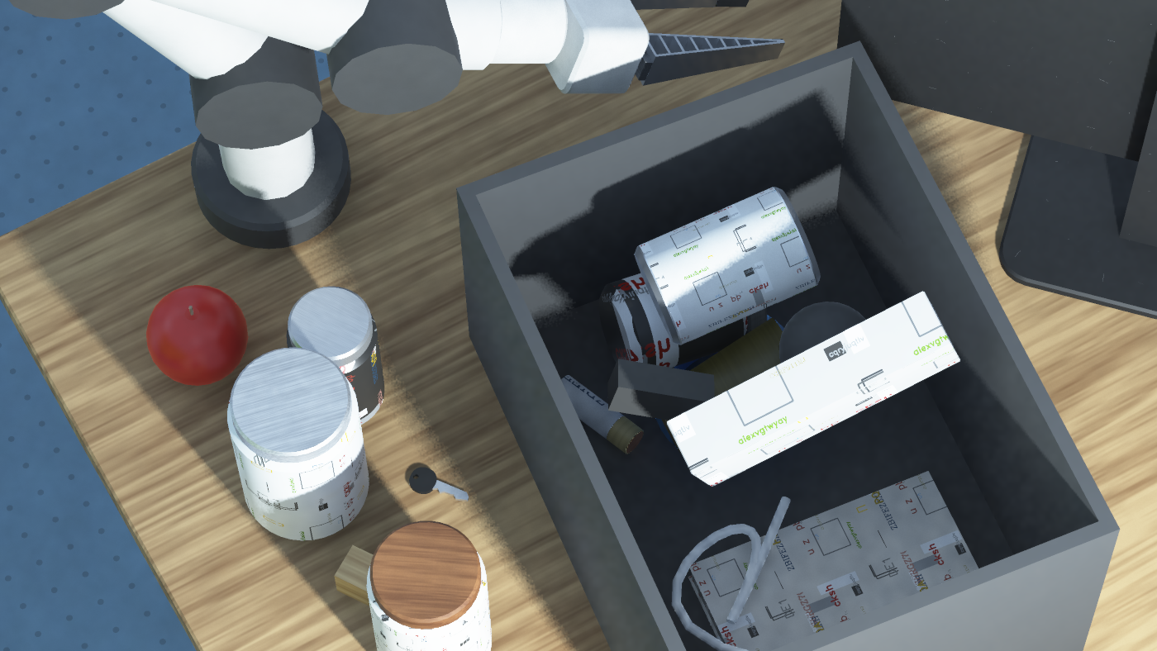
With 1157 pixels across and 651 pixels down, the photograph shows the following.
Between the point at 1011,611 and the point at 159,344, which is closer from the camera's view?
the point at 1011,611

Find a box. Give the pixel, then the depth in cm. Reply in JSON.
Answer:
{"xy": [813, 391], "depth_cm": 228.9}

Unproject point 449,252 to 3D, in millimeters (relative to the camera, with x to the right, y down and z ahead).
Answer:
(-96, -54, 2613)

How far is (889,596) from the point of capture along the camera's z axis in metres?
2.457

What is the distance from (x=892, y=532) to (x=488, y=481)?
291mm

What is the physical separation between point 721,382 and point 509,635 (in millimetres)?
233

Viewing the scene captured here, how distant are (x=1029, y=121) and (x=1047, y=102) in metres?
0.033

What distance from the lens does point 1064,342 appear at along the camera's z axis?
2573 mm

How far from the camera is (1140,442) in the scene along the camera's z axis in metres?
2.535

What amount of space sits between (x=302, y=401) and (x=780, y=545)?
0.353 metres

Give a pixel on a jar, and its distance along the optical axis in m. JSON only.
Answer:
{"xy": [429, 591], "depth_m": 2.349}

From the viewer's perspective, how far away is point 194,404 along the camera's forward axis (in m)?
2.558

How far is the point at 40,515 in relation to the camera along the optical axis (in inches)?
130.96

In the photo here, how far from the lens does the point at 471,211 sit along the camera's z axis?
2.377m

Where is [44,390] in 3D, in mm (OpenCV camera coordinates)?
(-513, 62, 3387)

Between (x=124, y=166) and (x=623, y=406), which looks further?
(x=124, y=166)

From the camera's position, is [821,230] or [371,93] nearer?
[371,93]

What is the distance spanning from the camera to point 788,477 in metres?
2.523

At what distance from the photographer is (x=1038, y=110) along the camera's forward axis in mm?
2532
